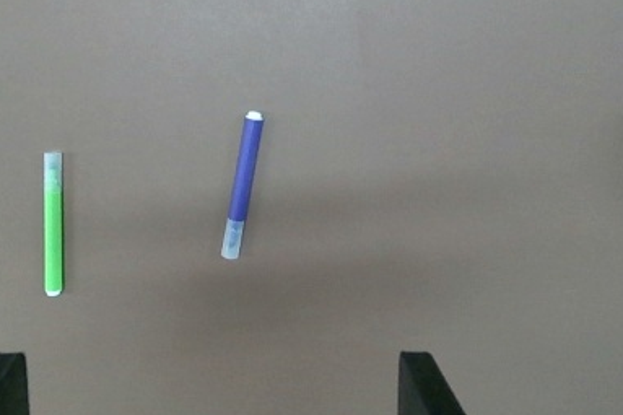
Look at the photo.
Prompt: Which direction, right or left, should a viewer glance to move from the green pen @ (51, 158) over to the purple pen @ (254, 121) in this picture?
Response: Right.

Prompt: Working left-to-right across the frame, which of the green pen @ (51, 158) and the purple pen @ (254, 121) gets handled last, the green pen @ (51, 158) or the purple pen @ (254, 121)?
Response: The purple pen.

